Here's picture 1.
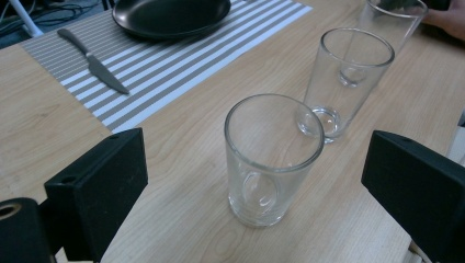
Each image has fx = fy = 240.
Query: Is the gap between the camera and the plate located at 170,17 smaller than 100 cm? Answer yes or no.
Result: yes
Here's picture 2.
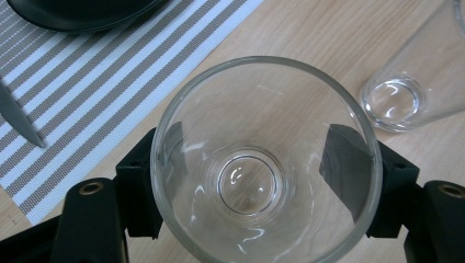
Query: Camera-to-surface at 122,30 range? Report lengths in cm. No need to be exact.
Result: 26 cm
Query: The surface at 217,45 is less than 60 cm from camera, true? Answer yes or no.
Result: yes
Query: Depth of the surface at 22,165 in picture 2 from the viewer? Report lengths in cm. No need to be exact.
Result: 22 cm
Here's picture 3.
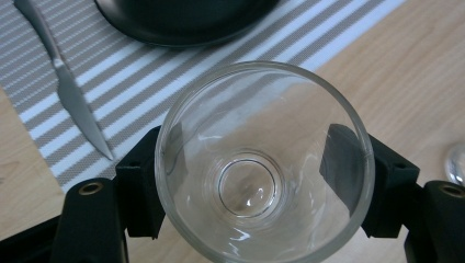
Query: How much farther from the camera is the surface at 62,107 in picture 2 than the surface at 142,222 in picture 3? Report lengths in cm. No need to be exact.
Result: 16 cm
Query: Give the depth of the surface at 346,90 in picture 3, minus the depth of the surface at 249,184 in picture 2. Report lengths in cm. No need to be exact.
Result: 5 cm
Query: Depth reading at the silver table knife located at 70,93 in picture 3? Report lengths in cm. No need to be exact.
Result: 24 cm
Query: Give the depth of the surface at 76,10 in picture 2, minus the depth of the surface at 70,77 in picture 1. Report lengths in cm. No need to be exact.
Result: -9 cm
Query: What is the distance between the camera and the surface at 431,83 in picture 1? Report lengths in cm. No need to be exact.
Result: 35 cm
